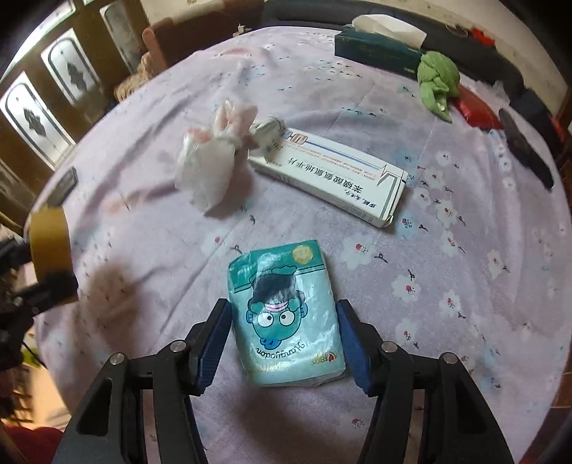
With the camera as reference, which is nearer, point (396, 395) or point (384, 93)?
point (396, 395)

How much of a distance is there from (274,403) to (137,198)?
20.4 cm

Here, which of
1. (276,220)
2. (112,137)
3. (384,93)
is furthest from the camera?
(112,137)

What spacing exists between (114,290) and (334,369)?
0.574 feet

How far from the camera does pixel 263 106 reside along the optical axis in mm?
209

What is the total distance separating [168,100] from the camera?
25.5 centimetres

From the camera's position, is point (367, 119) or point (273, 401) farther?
point (367, 119)

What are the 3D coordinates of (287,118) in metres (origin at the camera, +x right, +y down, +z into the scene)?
(0.005, -0.127, 0.192)

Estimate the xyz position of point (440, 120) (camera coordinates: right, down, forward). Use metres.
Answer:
(0.193, -0.153, 0.182)

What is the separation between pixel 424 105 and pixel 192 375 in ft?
1.109

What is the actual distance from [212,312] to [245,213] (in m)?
0.080

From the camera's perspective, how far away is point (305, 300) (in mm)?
103

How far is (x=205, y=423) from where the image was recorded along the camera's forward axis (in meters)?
0.101

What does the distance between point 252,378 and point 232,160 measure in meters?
0.141

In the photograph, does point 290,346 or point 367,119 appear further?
point 367,119

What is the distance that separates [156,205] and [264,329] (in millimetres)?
145

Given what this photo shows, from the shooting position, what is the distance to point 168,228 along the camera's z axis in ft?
0.519

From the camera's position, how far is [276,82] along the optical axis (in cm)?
23.2

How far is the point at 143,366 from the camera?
0.062 m

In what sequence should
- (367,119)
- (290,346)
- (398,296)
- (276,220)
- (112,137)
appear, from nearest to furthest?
(290,346) < (398,296) < (276,220) < (367,119) < (112,137)

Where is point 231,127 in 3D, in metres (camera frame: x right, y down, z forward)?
(-0.041, -0.096, 0.155)

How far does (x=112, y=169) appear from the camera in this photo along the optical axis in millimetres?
189

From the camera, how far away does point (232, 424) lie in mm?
100
